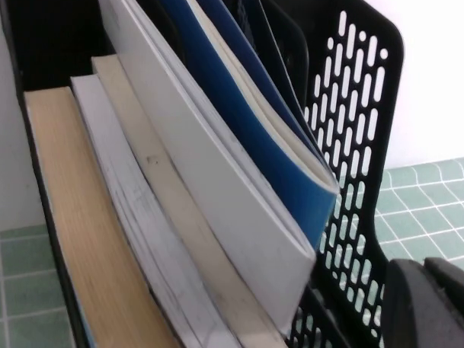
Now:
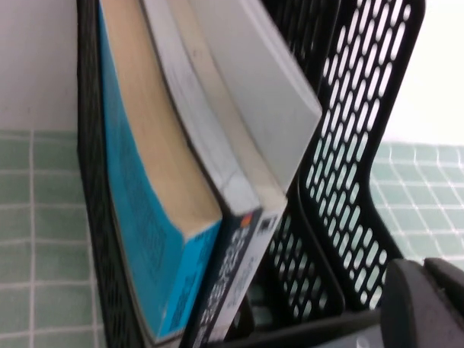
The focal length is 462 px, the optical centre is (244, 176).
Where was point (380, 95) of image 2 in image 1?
[370, 139]
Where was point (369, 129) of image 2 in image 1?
[364, 174]
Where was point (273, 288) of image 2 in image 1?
out of view
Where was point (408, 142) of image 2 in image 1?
[406, 163]
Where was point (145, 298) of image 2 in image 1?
out of view
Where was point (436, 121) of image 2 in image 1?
[432, 137]
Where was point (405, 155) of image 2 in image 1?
[407, 180]
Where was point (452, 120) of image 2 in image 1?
[448, 133]
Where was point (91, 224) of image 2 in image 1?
[74, 330]
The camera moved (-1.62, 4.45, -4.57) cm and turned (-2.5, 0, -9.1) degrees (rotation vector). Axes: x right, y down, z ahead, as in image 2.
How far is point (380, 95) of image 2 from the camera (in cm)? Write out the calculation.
In image 1: (370, 139)
Lens distortion: small
With the camera's turn undone = (370, 139) rotated by (2.5, 0, 9.1) degrees = (376, 139)
Parallax in y = 139 - 95 = 44 px
Pixels from centre = 139 - 176 = -37 px
Depth = (focal length * move down - pixels from centre * move ahead) / parallax = (462 * 4.45 - (-37) * (-4.57)) / 44 = (2055.9 - 169.09) / 44 = 1886.81 / 44 = 42.9 cm
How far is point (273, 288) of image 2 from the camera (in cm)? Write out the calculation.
In image 1: out of view, so can't triangulate
Depth ≈ 47.5 cm
